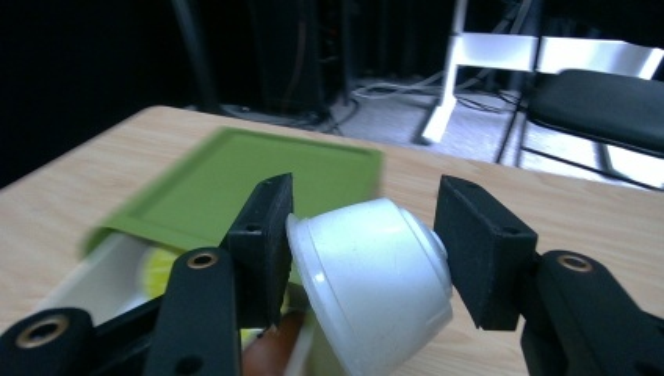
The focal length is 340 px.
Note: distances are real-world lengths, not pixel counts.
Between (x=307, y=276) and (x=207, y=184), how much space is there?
168 mm

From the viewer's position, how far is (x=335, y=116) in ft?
5.917

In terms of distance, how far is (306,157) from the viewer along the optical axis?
24.8cm

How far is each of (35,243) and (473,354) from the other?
1.464 feet

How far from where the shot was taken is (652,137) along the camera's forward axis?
766mm

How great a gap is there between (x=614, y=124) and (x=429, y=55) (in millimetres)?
1312

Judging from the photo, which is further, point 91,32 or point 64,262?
point 91,32

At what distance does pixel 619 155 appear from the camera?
4.445ft

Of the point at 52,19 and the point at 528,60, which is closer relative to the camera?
the point at 52,19

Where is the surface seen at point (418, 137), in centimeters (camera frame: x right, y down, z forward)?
(41.2, -23.8, 160.4)

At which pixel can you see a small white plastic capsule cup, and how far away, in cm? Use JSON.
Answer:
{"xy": [375, 274], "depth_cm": 7.9}

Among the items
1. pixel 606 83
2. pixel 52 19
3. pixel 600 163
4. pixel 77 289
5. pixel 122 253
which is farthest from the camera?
pixel 600 163

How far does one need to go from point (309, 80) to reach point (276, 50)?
19.0 cm

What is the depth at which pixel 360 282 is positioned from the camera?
0.254ft

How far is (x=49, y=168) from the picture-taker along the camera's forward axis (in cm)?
48.4

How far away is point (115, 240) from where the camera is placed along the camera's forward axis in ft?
0.660

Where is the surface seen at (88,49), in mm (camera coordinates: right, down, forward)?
(-722, -411, 1003)

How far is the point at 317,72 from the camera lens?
151.7 centimetres
